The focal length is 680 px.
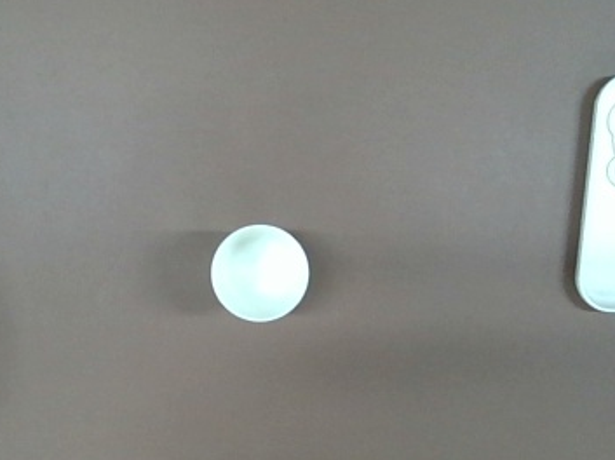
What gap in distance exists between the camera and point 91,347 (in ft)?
1.954

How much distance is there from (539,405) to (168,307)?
366 millimetres

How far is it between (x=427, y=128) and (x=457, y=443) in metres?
0.299

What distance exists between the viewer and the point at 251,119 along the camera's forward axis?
61.0 cm

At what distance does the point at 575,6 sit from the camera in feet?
2.138

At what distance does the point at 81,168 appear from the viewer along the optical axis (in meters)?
0.589

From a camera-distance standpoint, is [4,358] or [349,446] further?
[349,446]

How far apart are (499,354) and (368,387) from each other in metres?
0.129

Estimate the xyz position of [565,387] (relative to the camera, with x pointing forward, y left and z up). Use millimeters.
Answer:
(665, -246, -152)

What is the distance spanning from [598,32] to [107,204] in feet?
1.567

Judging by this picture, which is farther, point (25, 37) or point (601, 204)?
point (601, 204)

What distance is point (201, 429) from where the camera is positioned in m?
0.613

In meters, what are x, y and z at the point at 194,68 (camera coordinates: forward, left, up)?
(0.601, 0.102, 0.143)

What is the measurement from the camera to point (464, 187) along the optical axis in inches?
25.29

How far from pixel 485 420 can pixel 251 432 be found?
0.734 ft

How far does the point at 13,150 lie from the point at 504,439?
1.741 ft

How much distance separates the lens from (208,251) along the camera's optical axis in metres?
0.609

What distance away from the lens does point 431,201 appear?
0.638 m

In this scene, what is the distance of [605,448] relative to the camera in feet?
2.210

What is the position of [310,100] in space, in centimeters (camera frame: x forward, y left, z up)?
(61.8, -0.2, 11.6)

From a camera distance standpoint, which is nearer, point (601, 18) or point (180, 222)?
point (180, 222)
